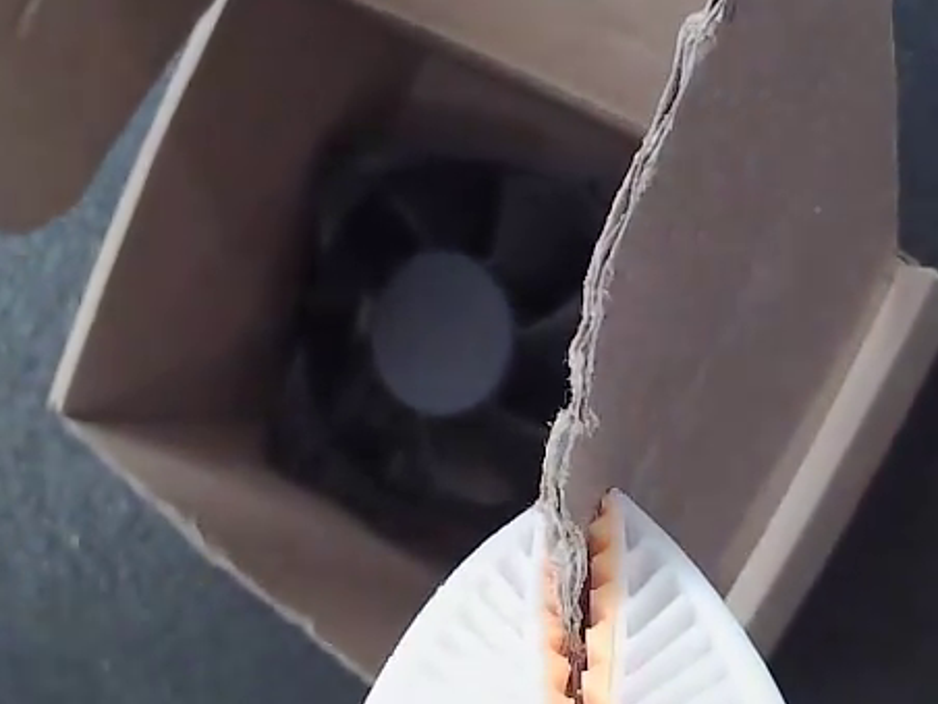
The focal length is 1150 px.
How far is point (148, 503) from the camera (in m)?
0.361
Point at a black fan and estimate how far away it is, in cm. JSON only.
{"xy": [436, 333], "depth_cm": 28.8}
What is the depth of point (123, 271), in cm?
26.2
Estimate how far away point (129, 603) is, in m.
0.363
